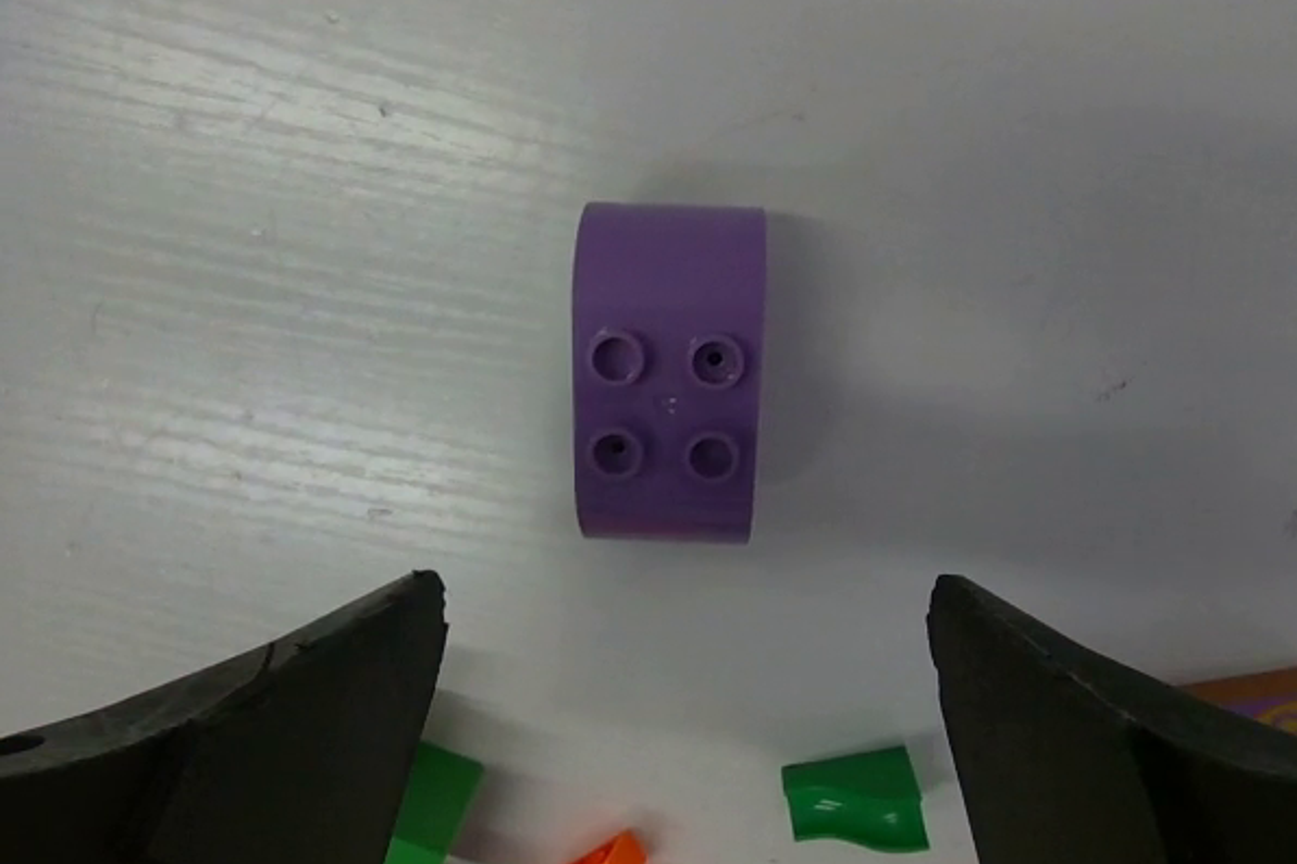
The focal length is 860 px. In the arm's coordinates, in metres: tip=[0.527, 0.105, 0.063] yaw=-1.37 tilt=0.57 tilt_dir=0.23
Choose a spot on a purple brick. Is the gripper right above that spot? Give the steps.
Purple brick: pixel (669, 275)
Where the gripper would land: (687, 561)
Offset right in the picture ~ -0.001 m
Offset up in the picture ~ 0.053 m
Picture right, in the arm's axes = (cos(yaw), sin(yaw)) = (cos(-1.37), sin(-1.37)) = (0.199, -0.980)
Picture up, in the arm's axes = (-sin(yaw), cos(yaw)) = (0.980, 0.199)
Move = offset right * picture right + offset up * picture up = -0.001 * (0.199, -0.980) + 0.053 * (0.980, 0.199) = (0.052, 0.012) m
Target = tip + move = (0.527, 0.105) + (0.052, 0.012) = (0.579, 0.117) m
Length of the move = sqrt(0.052**2 + 0.012**2) = 0.053 m
Lined up (within 0.02 m)? 0.053 >= 0.02, so no
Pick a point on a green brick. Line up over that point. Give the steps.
Green brick: pixel (442, 784)
Where the gripper would land: (687, 561)
Offset right in the picture ~ -0.060 m
Offset up in the picture ~ -0.066 m
Picture right, in the arm's axes = (cos(yaw), sin(yaw)) = (cos(-1.37), sin(-1.37)) = (0.199, -0.980)
Picture up, in the arm's axes = (-sin(yaw), cos(yaw)) = (0.980, 0.199)
Move = offset right * picture right + offset up * picture up = -0.060 * (0.199, -0.980) + (-0.066) * (0.980, 0.199) = (-0.077, 0.046) m
Target = tip + move = (0.527, 0.105) + (-0.077, 0.046) = (0.450, 0.151) m
Length of the move = sqrt((-0.077)**2 + 0.046**2) = 0.090 m
Lined up already (within 0.02 m)? 0.090 >= 0.02, so no
